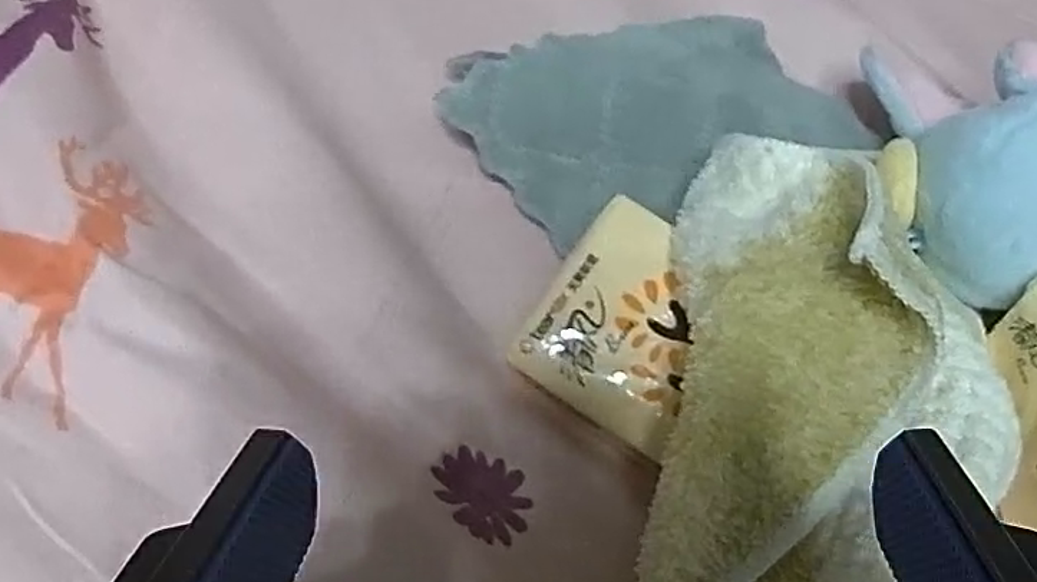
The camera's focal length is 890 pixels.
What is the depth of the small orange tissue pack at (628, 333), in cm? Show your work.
Real size ≈ 4.2 cm
Edges: (577, 413), (672, 266)
Size in pixels = √((672 − 577)² + (413 − 266)²) = 175 px
Depth = focal length × real size / size in pixels = 890 × 4.2 / 175 = 21.4 cm
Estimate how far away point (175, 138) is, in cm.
22.3
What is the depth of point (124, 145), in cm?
21.4
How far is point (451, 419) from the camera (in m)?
0.20
